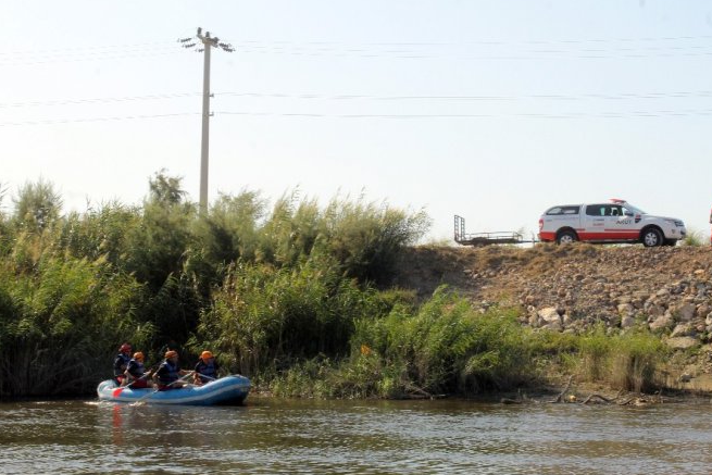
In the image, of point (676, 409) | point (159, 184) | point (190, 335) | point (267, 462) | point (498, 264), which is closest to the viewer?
point (267, 462)

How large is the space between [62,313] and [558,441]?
1472cm

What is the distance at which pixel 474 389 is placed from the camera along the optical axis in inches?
1082

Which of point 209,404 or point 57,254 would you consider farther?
point 57,254

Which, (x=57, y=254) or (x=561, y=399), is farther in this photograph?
(x=57, y=254)

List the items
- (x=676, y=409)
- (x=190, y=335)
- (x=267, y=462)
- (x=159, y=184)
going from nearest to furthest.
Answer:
(x=267, y=462) → (x=676, y=409) → (x=190, y=335) → (x=159, y=184)

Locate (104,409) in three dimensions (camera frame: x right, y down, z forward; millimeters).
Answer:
(-5852, 4002, 25506)

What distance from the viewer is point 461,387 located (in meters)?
27.4

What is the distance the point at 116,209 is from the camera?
117 ft

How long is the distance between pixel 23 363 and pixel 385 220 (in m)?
12.9

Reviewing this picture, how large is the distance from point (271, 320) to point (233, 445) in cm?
964

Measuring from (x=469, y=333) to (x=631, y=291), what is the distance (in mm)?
7434

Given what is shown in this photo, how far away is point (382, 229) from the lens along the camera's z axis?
35807 mm

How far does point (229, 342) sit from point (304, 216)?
6630mm

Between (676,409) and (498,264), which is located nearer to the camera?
(676,409)

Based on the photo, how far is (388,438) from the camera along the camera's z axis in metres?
20.4

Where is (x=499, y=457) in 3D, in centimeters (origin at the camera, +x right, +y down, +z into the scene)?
(243, 371, 1846)

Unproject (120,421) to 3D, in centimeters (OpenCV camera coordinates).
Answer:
(-505, 393, 2342)

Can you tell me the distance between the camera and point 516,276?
3580 cm

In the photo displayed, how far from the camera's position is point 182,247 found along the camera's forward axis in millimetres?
33791

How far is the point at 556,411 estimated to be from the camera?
24453mm

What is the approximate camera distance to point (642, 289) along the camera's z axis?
32652 millimetres

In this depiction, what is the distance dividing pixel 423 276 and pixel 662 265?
25.6ft
